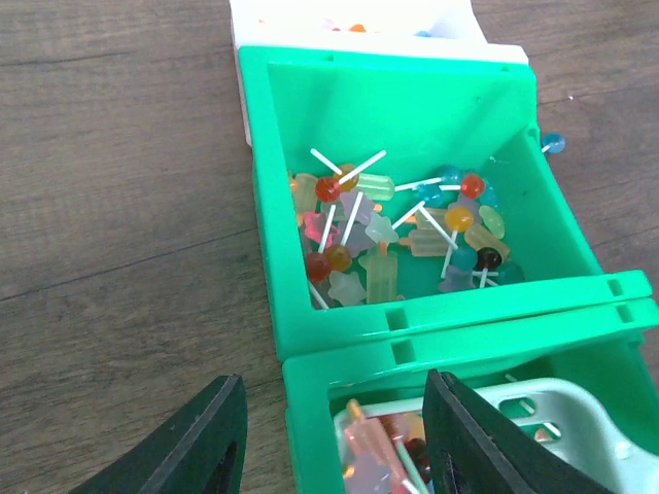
With 8 centimeters more along my pointing direction, would I still be short of the green plastic tray at pixel x=463, y=113? (Y/N)
Y
Tell me whether the green plastic tray at pixel x=463, y=113 sits left of the fingers. (Y/N)
N
